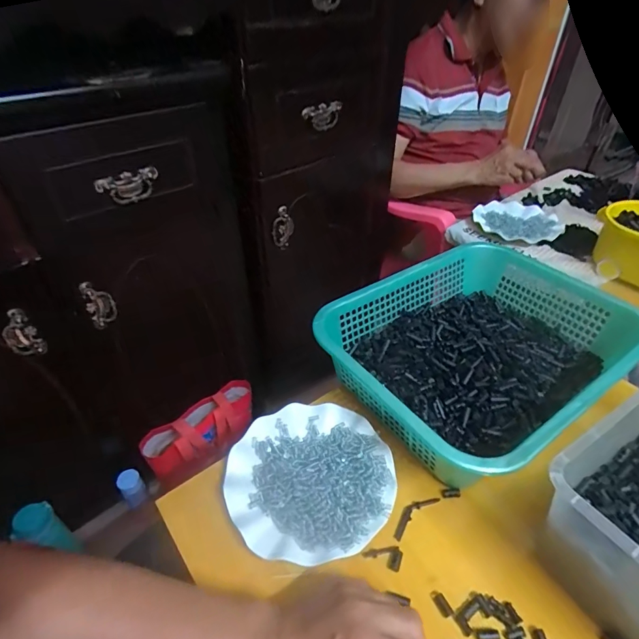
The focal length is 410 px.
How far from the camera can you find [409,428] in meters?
0.457

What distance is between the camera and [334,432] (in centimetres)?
50.1

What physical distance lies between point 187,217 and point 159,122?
5.74 inches

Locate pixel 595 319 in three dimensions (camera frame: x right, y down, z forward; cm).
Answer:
(40.4, 0.0, 60.0)

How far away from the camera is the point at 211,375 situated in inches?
36.76

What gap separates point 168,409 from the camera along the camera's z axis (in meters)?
0.882

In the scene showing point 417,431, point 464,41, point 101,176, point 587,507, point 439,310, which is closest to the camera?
point 587,507

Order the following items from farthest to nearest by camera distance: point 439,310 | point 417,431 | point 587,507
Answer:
1. point 439,310
2. point 417,431
3. point 587,507

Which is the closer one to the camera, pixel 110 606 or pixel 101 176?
pixel 110 606

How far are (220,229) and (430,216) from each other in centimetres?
54.5

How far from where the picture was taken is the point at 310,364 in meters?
0.972

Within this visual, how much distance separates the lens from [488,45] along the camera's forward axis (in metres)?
1.066

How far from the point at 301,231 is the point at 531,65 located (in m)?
1.217

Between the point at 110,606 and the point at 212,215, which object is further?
the point at 212,215

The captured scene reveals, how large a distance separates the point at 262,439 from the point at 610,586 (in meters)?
0.354

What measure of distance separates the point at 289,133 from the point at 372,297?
32.9 centimetres

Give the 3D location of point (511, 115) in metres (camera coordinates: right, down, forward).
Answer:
(0.725, -0.769, 1.542)

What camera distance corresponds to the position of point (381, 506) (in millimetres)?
423

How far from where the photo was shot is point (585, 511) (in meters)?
0.305

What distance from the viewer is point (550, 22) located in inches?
53.43

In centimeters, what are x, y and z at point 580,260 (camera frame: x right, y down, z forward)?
(51.9, -11.7, 81.3)

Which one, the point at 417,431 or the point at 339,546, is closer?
the point at 339,546

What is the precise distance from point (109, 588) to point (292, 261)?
24.92 inches
